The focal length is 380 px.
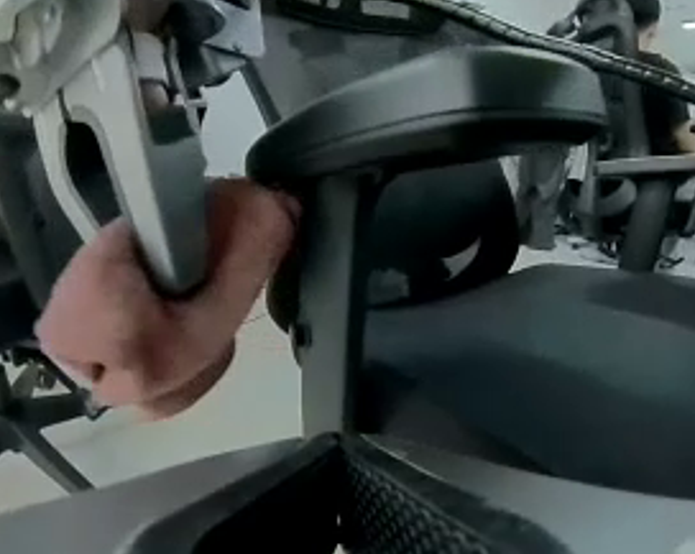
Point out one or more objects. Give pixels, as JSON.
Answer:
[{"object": "armrest", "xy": [427, 113]}]

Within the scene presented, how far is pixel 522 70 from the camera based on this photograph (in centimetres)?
9.3

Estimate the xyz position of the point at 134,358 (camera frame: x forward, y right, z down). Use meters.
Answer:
(0.135, -0.081, 0.032)

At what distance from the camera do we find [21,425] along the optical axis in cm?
57.4

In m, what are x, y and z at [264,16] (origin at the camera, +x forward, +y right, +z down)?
(0.528, -0.131, -0.414)

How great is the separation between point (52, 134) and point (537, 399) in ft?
1.074

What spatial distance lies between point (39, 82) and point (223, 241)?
0.342ft

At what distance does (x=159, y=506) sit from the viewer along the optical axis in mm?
69

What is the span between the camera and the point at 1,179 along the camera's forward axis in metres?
0.332

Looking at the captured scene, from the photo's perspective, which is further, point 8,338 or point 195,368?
point 8,338

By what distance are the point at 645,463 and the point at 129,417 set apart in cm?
101.4

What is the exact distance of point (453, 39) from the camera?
2.418 ft

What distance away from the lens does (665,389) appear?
0.241 m

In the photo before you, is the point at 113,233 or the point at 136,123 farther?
the point at 113,233

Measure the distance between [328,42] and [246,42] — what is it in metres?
0.478

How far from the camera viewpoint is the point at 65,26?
9.8 centimetres

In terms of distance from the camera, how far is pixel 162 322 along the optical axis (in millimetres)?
148

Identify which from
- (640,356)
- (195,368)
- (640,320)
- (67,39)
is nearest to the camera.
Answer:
(67,39)
